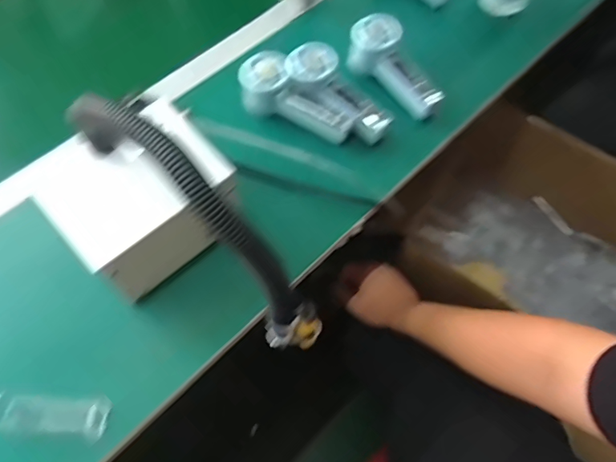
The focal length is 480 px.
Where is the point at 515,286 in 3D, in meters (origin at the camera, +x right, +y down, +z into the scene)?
(0.420, 0.113, 0.969)

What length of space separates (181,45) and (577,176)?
89.9 centimetres

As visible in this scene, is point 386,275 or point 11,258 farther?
point 386,275

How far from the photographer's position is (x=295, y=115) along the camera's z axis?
0.61 metres

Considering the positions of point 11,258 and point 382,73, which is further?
point 382,73

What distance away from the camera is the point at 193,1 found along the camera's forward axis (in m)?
1.09

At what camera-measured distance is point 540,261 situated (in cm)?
102.0

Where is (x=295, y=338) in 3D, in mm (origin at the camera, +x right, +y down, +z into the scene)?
(-13, 112, 498)

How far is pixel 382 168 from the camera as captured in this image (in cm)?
64.7

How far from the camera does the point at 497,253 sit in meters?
1.05

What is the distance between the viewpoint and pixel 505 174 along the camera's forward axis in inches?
38.55

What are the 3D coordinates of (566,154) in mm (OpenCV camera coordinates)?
(479, -142, 887)

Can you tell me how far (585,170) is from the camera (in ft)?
2.93

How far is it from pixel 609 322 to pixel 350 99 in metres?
0.74

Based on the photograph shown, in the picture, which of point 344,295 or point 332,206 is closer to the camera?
point 332,206

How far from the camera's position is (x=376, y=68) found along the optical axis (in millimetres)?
653

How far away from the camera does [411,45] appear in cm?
87.9

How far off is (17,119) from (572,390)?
1.64m

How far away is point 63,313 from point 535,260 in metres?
0.90

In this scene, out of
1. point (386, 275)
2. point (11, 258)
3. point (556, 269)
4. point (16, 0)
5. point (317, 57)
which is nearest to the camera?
point (11, 258)

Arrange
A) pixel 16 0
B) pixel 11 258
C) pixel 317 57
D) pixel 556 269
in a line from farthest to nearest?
1. pixel 16 0
2. pixel 556 269
3. pixel 317 57
4. pixel 11 258

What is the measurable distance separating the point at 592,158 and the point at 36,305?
0.92 metres

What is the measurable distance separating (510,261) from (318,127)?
0.65 m
